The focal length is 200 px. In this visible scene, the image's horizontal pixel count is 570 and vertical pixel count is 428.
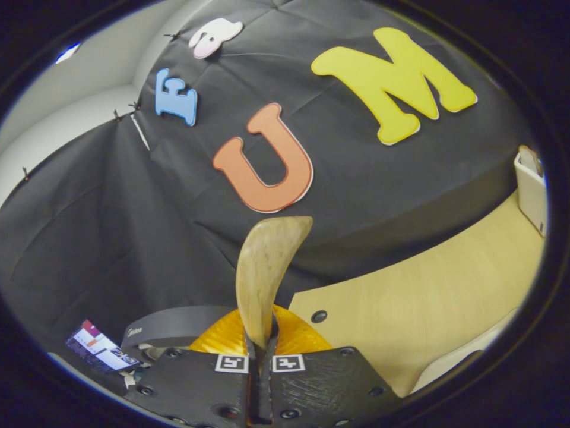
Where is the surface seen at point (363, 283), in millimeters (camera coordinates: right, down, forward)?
(258, 242, 555)

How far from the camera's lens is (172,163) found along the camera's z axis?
76.9 centimetres

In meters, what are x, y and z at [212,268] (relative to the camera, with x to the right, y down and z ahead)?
(-0.353, 0.300, 0.878)

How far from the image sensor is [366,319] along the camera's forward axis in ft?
1.383

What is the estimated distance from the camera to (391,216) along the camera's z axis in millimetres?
526

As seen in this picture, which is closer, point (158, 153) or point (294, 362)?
point (294, 362)

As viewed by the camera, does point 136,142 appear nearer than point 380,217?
No

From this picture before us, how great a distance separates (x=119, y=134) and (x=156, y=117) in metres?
0.292

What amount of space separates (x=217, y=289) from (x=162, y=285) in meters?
0.276

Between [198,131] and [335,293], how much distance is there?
0.834 metres

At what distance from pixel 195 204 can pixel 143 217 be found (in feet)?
0.905

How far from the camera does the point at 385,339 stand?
32.6 centimetres

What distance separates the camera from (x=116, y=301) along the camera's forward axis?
2.008 feet

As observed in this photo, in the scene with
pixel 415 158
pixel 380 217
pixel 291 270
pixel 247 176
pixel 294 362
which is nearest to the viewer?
pixel 294 362

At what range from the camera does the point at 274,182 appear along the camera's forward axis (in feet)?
2.067

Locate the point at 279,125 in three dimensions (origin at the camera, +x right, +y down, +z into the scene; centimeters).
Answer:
(-0.6, -29.5, 52.0)

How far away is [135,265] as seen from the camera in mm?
687

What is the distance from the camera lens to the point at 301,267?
0.786m

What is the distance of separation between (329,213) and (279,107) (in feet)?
1.286

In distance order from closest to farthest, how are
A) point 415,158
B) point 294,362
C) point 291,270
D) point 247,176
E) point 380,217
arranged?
point 294,362 → point 415,158 → point 380,217 → point 247,176 → point 291,270

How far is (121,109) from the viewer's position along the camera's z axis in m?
0.698

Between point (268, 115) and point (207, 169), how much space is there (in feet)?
1.179

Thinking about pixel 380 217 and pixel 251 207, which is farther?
pixel 251 207
